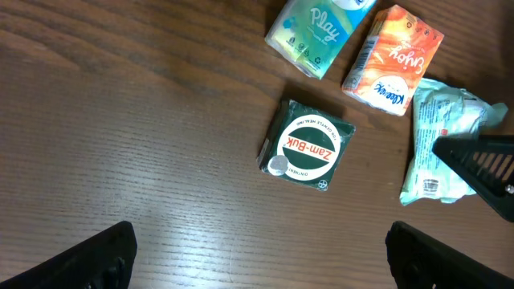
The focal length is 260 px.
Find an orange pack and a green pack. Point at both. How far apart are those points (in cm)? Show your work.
Orange pack: at (402, 42), depth ≈ 20.2 cm
Green pack: at (309, 136), depth ≈ 20.6 cm
Gap across the image ≈ 10.3 cm
Depth gap = 20.6 − 20.2 = 0.4 cm
Total distance = √(gap across the image² + depth gap²) = √(10.3² + 0.4²) = 10.3 cm
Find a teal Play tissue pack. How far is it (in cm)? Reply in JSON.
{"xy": [316, 23], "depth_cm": 18.1}
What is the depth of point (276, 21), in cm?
18.1
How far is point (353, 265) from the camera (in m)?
0.285
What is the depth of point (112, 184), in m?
0.207
